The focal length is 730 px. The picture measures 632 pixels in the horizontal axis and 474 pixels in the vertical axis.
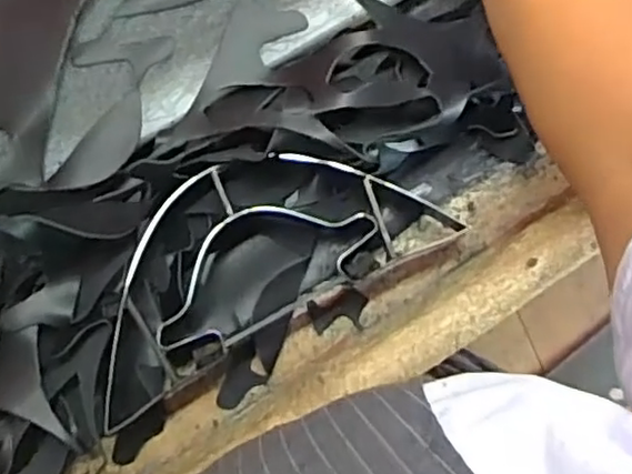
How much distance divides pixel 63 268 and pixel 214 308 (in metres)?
0.10

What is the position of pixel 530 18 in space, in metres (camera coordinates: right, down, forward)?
(0.123, -0.126, 0.411)

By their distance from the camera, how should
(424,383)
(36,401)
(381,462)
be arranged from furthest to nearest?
(36,401)
(424,383)
(381,462)

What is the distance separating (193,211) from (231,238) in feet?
0.11

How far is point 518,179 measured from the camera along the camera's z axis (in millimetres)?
526

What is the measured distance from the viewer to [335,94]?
18.63 inches

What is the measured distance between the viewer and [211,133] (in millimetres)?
482

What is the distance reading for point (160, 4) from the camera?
0.49 metres

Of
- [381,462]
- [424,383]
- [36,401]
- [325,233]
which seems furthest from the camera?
[325,233]

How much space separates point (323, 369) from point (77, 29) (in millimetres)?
278

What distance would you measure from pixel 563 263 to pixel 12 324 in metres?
0.37

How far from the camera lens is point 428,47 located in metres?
0.50

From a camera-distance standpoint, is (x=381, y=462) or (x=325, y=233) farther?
(x=325, y=233)

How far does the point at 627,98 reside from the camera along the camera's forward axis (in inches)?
14.93

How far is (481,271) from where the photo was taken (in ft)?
1.64

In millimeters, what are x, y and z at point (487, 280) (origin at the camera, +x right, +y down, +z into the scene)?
(116, 29, 493)

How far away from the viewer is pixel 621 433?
0.871 feet

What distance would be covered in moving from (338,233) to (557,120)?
0.558ft

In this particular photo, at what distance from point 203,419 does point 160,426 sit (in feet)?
0.10

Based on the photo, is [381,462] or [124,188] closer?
[381,462]

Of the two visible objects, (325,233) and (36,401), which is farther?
(325,233)

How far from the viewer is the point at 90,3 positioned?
1.594ft

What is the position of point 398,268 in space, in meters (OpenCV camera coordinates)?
(0.059, 0.022, 0.522)
